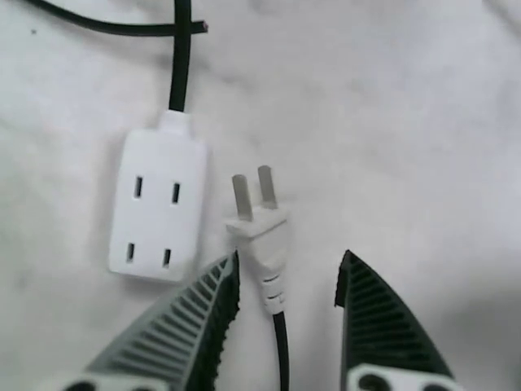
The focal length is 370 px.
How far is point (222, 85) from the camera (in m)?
0.14
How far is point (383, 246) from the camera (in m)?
0.15
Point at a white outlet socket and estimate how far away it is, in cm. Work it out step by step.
Position in the image: (157, 204)
Opposite edges: (147, 277), (171, 112)
Apparent span = sqrt((171 - 147)**2 + (277 - 112)**2) = 167 px
Physical span ~ 6.3 cm
Depth = focal length * physical span / apparent span = 370 * 6.3 / 167 = 14.0 cm
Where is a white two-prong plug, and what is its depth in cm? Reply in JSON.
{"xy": [259, 228], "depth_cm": 13.7}
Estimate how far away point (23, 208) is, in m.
0.14
